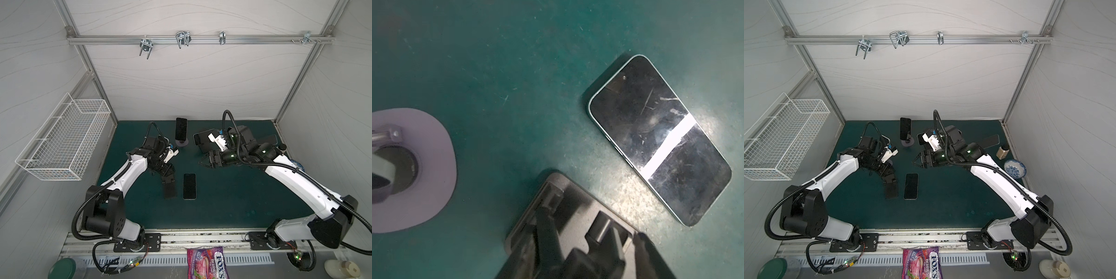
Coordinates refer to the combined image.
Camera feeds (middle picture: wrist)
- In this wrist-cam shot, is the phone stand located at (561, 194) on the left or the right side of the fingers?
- Left
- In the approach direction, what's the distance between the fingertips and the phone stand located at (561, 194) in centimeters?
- 7.6 cm
